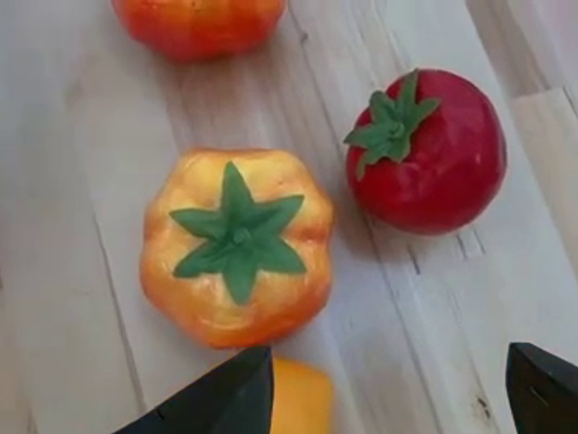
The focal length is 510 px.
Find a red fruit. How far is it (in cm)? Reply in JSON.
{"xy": [425, 161], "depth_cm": 19.7}
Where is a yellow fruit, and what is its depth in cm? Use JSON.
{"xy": [304, 389], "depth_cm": 19.1}
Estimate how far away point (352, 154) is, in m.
0.217
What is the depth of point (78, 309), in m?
0.223
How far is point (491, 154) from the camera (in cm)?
20.6
